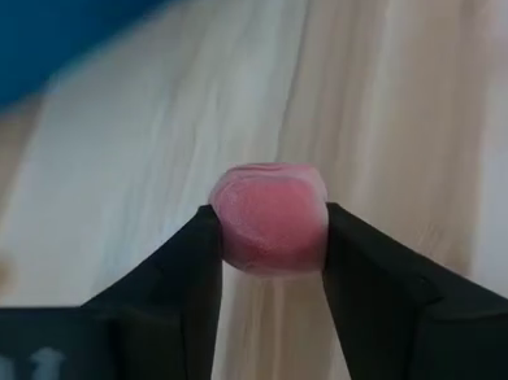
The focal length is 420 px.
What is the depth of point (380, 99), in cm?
17.2
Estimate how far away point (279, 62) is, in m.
0.18
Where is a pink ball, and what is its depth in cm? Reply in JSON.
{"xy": [268, 197], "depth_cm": 9.7}
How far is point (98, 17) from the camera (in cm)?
16.3
